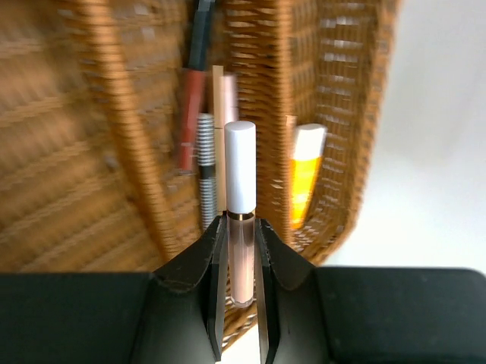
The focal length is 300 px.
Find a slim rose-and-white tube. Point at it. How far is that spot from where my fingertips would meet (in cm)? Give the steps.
Where the fingertips would meet: at (240, 222), depth: about 14.9 cm
Slim rose-and-white tube: at (240, 133), depth: about 11.7 cm
Ahead = object depth - fingertip depth = 11.7 - 14.9 = -3.2 cm
Right of the fingertips: about 0.0 cm
Down from the fingertips: about -3.9 cm
Distance = sqrt(ahead^2 + right^2 + down^2) = sqrt((-3.2)^2 + 0.0^2 + (-3.9)^2) = 5.0 cm
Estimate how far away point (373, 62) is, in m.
0.21
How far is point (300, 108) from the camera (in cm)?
25.7
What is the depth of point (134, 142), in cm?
11.9
